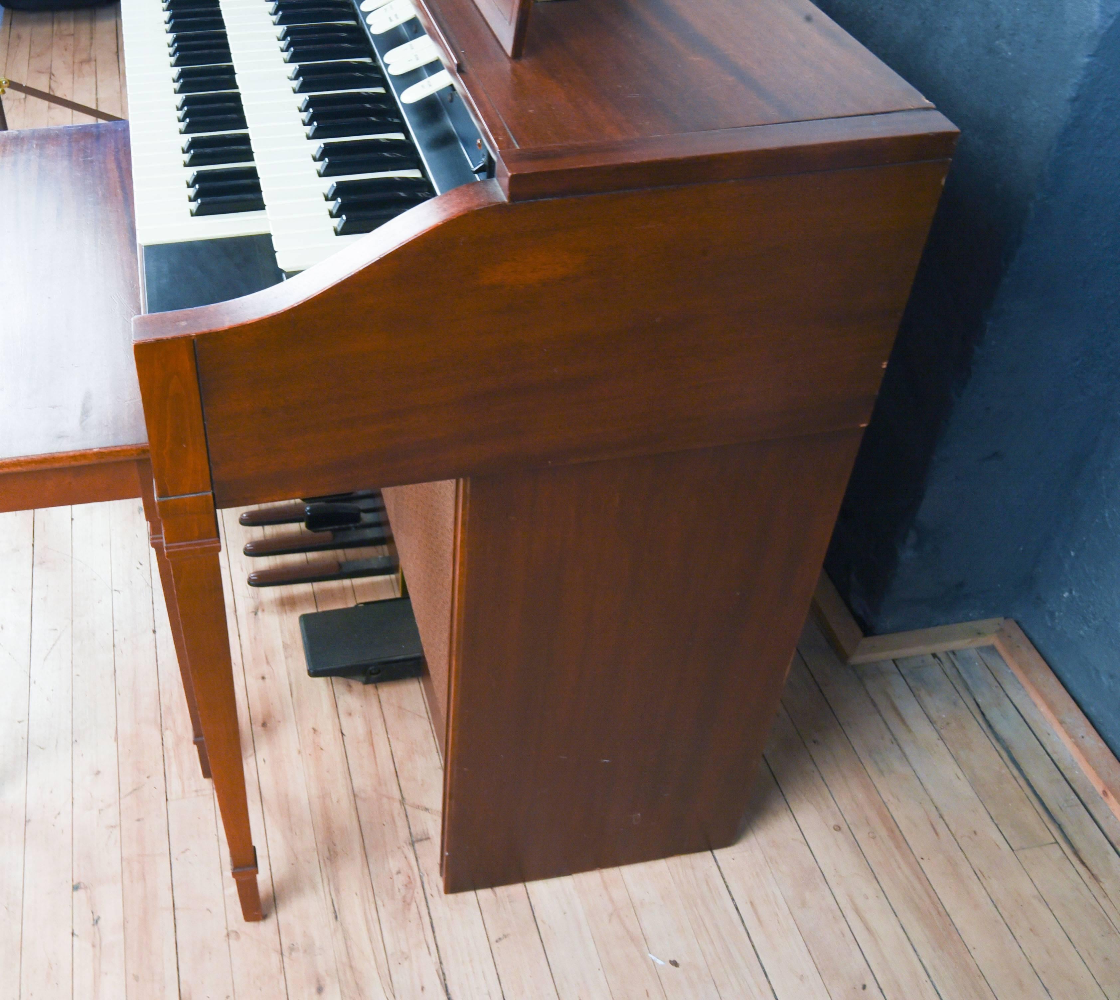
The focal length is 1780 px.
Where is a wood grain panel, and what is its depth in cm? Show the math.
Location: (562, 329)
Endpoints: (204, 402), (915, 262)
Span in the image = √((915 − 204)² + (402 − 262)²) = 725 px
True span ≈ 58.2 cm
Depth = focal length × true span / span in the image = 1780 × 58.2 / 725 = 142.9 cm
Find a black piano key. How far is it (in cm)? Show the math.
Location: (378, 187)
Endpoints: (327, 189), (430, 184)
Span in the image = √((430 − 327)² + (189 − 184)²) = 103 px
True span ≈ 8.9 cm
Depth = focal length × true span / span in the image = 1780 × 8.9 / 103 = 153.8 cm
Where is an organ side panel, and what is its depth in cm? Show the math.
Location: (625, 651)
Endpoints: (464, 889), (759, 442)
Span in the image = √((759 − 464)² + (889 − 442)²) = 536 px
True span ≈ 51.8 cm
Depth = focal length × true span / span in the image = 1780 × 51.8 / 536 = 172.0 cm
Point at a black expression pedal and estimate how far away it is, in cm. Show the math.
Location: (363, 642)
Endpoints: (304, 643), (419, 641)
Span in the image = √((419 − 304)² + (643 − 641)²) = 115 px
True span ≈ 14.0 cm
Depth = focal length × true span / span in the image = 1780 × 14.0 / 115 = 216.7 cm
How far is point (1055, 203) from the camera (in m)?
1.75
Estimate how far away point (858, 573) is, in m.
2.20
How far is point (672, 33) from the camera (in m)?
1.53
